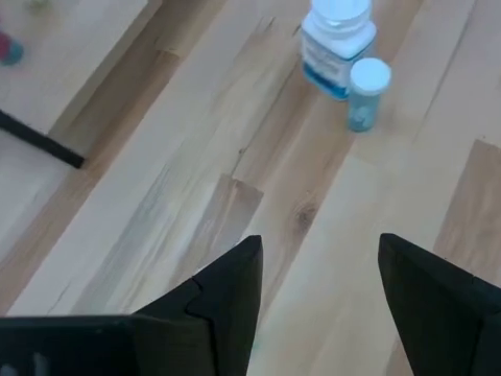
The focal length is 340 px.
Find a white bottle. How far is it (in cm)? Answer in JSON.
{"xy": [338, 25], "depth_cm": 21.6}
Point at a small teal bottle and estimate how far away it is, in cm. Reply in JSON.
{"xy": [371, 71], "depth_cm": 22.5}
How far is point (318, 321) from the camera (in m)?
0.236
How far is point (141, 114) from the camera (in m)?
0.299
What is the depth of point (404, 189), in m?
0.262
